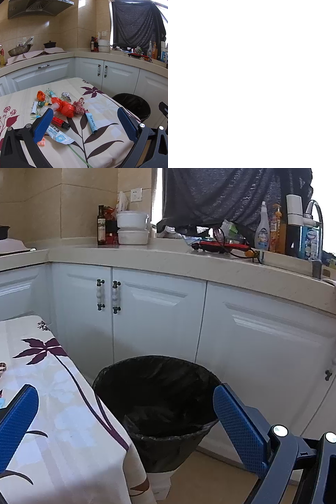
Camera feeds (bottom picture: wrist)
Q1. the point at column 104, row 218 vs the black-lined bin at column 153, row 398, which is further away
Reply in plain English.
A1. Comparing the point at column 104, row 218 with the black-lined bin at column 153, row 398, the object at greater depth is the point at column 104, row 218.

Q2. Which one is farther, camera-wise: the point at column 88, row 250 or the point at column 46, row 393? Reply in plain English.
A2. Of the point at column 88, row 250 and the point at column 46, row 393, the more remote from the camera is the point at column 88, row 250.

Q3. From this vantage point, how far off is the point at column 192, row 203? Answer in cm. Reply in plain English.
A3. The distance between the camera and the point at column 192, row 203 comes out to 104.2 centimeters.

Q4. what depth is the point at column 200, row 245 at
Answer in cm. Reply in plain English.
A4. The distance between the lens and the point at column 200, row 245 is 85.0 centimeters.

